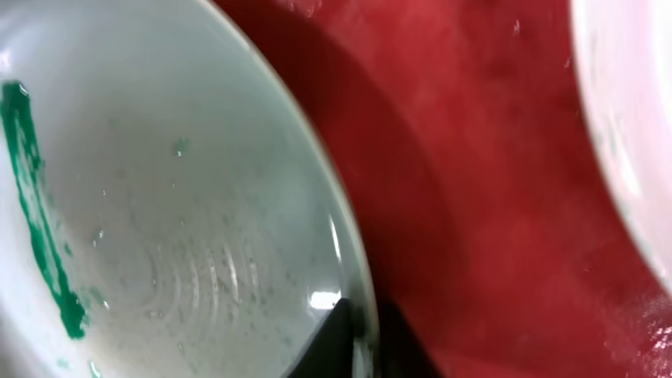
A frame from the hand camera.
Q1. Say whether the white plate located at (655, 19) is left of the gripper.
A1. no

